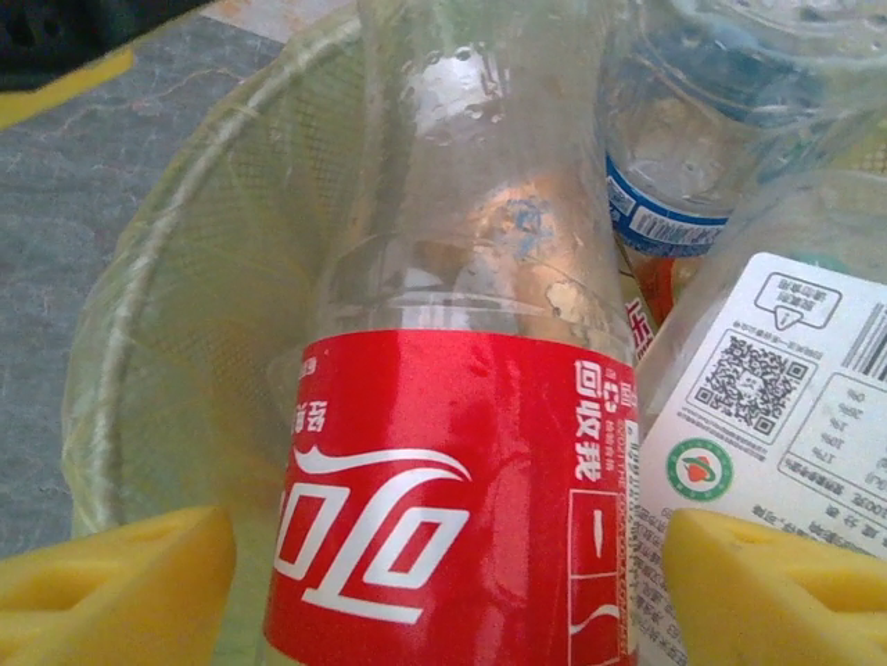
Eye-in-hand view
Along the gripper's forward direction, how far do the fingertips have left to the bin near (x=182, y=319)? Answer: 2.1 inches from the fingertips.
Would moving the gripper 1.9 inches in its pointing direction leave it still before the blue label near (x=668, y=226)? Write 1 for yes and 0 for no. Answer: 1
Robot, is the white label near (x=790, y=403) under 6 inches from your finger tips? Write 1 for yes and 0 for no. Answer: 1
In this wrist-cam shot, is the blue label near (x=668, y=226) on the left or the right side of the fingers? Answer: Right, I think.
How far does the bin near (x=182, y=319) sit to either side of the jaws? Answer: Estimate: 2.6 inches to the left.
How far must the end effector travel sideways and vertically to aim directly at the red label near (x=458, y=486)? Answer: 0.0 inches to the right and 0.8 inches up to line up with the red label near (x=458, y=486).
To point directly at the blue label near (x=668, y=226), which way does the arm need to shift in the wrist camera view, upward or downward? Answer: The answer is up.
